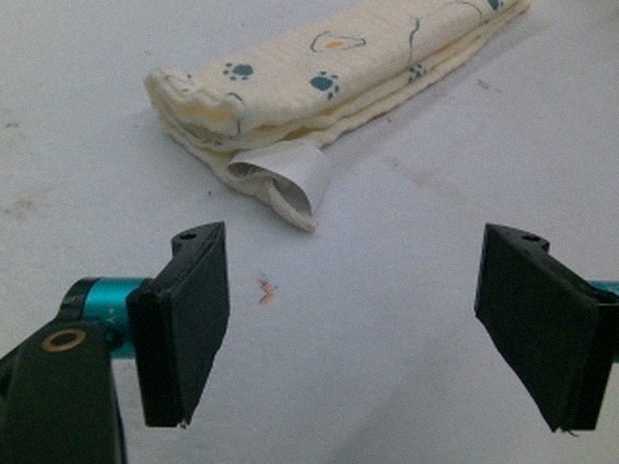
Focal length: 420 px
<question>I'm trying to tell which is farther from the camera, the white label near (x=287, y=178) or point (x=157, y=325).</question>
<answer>the white label near (x=287, y=178)</answer>
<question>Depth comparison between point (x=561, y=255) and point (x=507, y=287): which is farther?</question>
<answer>point (x=561, y=255)</answer>
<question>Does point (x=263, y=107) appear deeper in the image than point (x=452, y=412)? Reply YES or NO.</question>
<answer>YES</answer>
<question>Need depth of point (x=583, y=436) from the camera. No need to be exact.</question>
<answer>about 137 mm</answer>
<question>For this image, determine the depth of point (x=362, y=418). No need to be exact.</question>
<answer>about 135 mm</answer>
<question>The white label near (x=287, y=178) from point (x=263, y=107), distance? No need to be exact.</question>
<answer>about 30 mm</answer>
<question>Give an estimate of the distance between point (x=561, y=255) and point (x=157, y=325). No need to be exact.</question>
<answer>about 176 mm</answer>
